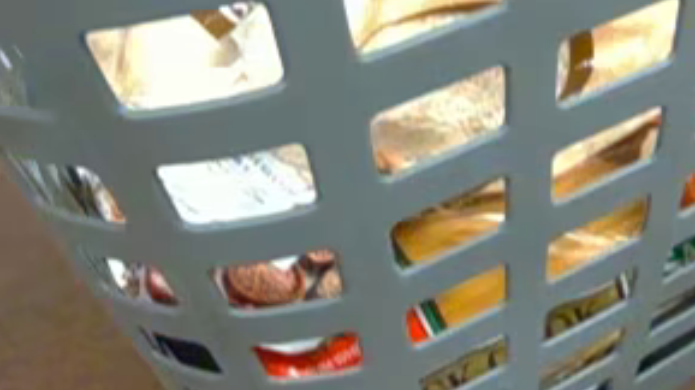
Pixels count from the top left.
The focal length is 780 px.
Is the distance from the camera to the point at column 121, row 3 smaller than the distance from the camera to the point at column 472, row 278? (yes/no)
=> yes
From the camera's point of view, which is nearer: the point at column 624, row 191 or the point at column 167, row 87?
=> the point at column 624, row 191
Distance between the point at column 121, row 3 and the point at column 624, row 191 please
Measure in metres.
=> around 0.100 metres
